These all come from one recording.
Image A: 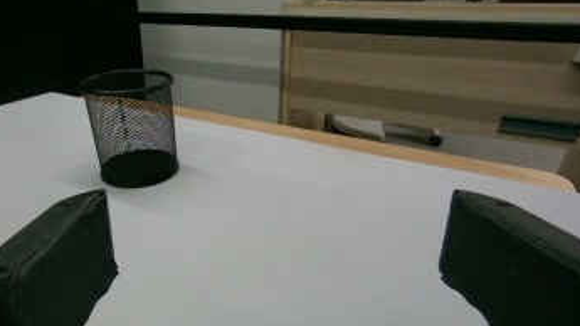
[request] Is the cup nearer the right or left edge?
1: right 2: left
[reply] 2
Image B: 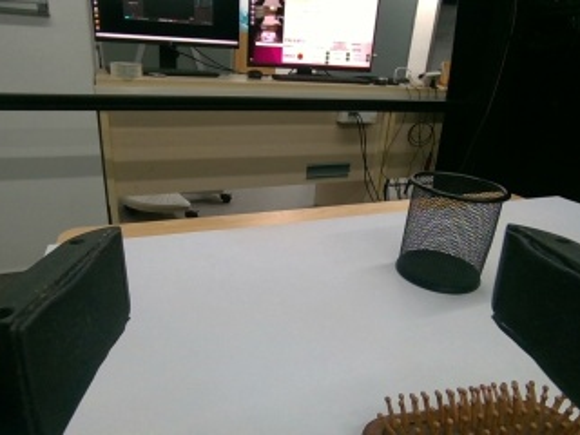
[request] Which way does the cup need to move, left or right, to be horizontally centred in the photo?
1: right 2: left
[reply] 2
